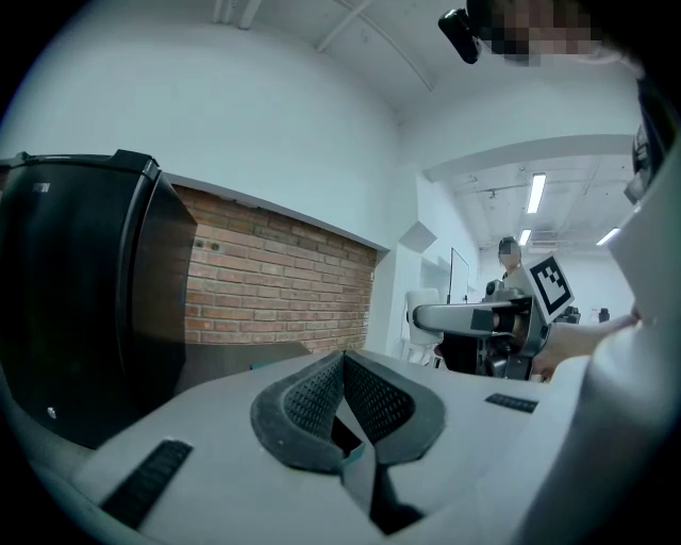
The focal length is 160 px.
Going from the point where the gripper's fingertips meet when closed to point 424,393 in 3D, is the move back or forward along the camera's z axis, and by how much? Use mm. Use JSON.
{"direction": "back", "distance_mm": 55}

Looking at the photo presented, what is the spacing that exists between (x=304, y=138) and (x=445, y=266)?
7.222 feet

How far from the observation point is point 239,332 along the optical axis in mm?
664

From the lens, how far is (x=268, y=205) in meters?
0.67

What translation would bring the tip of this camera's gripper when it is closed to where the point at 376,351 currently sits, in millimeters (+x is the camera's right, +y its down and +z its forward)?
(251, 547, 1013)

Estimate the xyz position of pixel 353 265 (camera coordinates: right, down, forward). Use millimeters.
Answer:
(85, -45, 1119)

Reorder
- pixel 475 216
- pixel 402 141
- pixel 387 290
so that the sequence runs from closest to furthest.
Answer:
pixel 387 290, pixel 402 141, pixel 475 216

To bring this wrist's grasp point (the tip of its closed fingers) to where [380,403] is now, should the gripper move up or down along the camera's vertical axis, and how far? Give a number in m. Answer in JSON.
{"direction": "down", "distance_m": 0.017}

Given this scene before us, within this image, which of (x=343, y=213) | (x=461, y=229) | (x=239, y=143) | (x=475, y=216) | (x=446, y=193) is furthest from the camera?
(x=475, y=216)

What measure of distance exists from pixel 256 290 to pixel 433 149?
1684 mm

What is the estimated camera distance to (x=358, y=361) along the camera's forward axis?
9.3 cm

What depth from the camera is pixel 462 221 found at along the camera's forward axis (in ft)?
9.50

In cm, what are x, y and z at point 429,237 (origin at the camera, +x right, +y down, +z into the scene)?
(73.4, -28.6, 123.6)

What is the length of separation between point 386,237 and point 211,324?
3.882ft

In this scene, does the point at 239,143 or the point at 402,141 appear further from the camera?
the point at 402,141

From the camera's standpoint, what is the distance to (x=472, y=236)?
3.69m

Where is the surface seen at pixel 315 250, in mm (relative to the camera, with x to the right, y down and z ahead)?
(-153, -125, 929)

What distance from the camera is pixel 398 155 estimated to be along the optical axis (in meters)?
1.31

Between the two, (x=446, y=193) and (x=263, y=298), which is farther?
(x=446, y=193)

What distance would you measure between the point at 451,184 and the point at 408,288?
8.305ft

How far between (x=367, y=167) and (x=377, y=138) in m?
0.40

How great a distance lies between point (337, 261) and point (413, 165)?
1.04m

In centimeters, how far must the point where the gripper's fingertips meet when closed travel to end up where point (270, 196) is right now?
72.1

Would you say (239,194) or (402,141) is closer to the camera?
(239,194)

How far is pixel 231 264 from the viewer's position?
0.65 m

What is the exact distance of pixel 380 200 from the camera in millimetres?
1110

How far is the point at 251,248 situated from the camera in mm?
706
